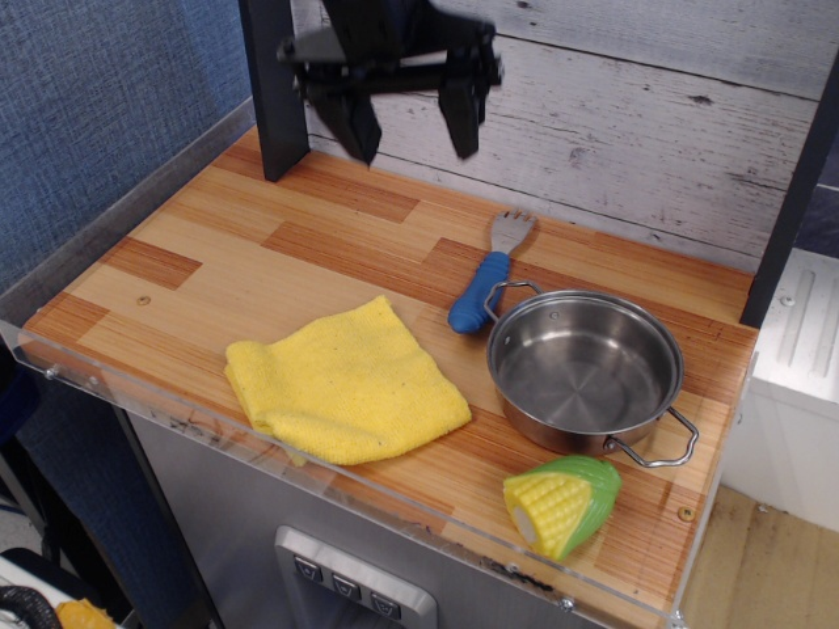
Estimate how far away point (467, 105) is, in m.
0.358
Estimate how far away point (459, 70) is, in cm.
35.2
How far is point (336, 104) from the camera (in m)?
0.376
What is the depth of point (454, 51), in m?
0.342
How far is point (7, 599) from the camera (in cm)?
26.7
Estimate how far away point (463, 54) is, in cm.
35.2
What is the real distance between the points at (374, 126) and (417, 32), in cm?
7.4
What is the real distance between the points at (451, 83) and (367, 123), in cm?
7.1
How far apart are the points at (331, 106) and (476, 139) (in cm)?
7.1
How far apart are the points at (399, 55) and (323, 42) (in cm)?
4.3
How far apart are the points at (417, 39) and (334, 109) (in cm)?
5.5
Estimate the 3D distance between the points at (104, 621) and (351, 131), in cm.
24.2
